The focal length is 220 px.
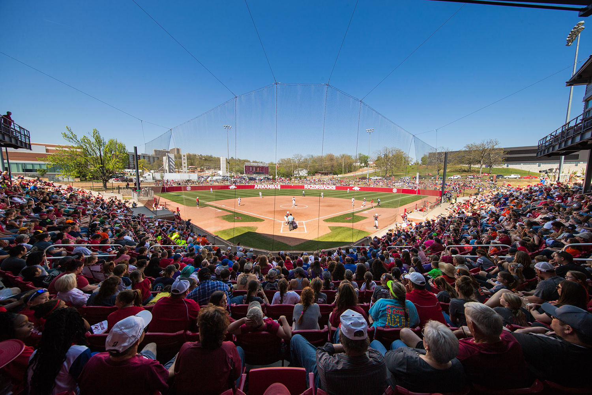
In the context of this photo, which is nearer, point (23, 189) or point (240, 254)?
point (240, 254)

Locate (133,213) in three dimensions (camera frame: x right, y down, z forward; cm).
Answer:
(-1523, 150, 2086)

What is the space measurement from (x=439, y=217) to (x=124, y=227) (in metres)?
25.9

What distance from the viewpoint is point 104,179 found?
45812 mm

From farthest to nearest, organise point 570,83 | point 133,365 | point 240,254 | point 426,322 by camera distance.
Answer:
1. point 570,83
2. point 240,254
3. point 426,322
4. point 133,365

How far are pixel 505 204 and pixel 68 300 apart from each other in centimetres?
2607

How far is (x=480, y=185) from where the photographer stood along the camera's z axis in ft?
145

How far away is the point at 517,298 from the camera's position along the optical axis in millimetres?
3156

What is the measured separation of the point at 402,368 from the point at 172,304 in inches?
117

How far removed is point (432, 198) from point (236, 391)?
33889 mm

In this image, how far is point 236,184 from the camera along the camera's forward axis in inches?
787

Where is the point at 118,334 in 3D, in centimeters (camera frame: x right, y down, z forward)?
(-148, 115, 186)

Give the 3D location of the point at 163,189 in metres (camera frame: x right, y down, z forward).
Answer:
(-19.57, -1.20, 32.78)

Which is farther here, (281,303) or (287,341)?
(281,303)

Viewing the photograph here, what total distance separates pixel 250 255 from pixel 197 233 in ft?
35.4

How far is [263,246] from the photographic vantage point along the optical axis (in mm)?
15664

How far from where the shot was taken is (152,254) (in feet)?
22.7

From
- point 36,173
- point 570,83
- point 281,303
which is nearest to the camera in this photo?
point 281,303

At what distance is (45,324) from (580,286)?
234 inches

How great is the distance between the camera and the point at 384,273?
597 centimetres

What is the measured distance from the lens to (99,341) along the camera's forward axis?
278cm

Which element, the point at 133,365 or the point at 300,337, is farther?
the point at 300,337

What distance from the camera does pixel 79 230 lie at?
1014 centimetres
